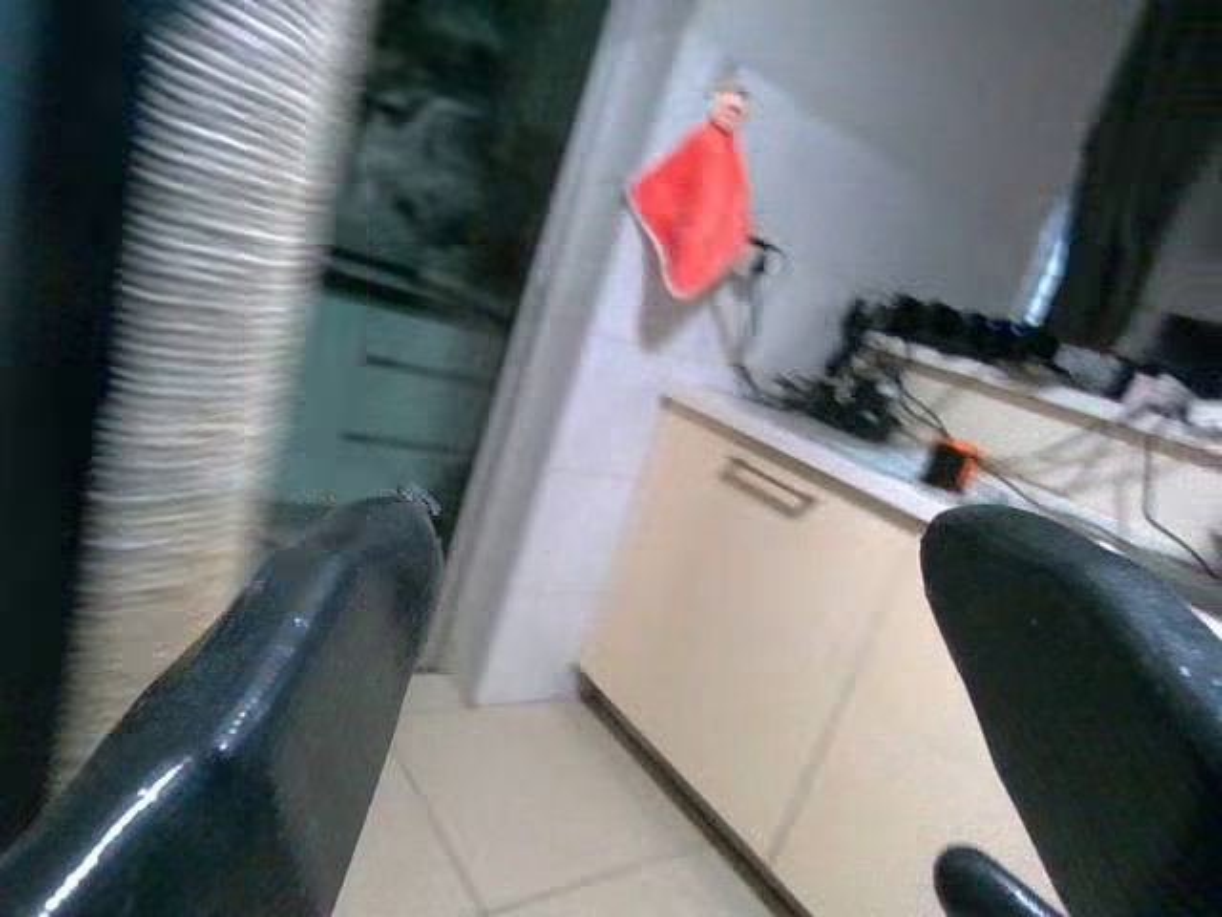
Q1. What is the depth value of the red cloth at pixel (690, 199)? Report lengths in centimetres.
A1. From where the picture was taken, the red cloth at pixel (690, 199) is about 115.8 cm away.

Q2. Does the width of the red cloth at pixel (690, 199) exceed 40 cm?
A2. no

